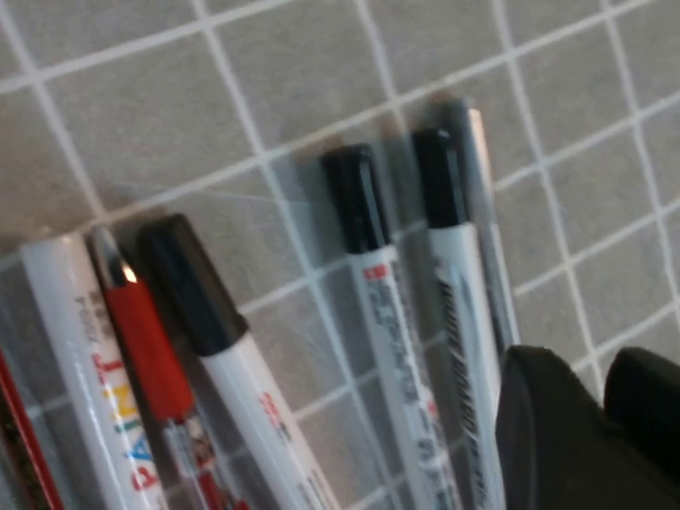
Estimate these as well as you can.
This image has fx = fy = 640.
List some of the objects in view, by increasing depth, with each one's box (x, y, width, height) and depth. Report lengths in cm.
- white paint marker: [21, 234, 147, 276], 15.6 cm
- white marker black cap: [138, 215, 110, 142], 16.4 cm
- white paint marker: [139, 215, 202, 295], 17.0 cm
- red pen: [92, 225, 156, 285], 17.2 cm
- white marker black cap: [322, 144, 69, 110], 18.3 cm
- white marker black cap: [412, 129, 58, 99], 19.5 cm
- white paint marker: [413, 130, 92, 380], 19.8 cm
- white paint marker: [323, 146, 139, 364], 20.2 cm

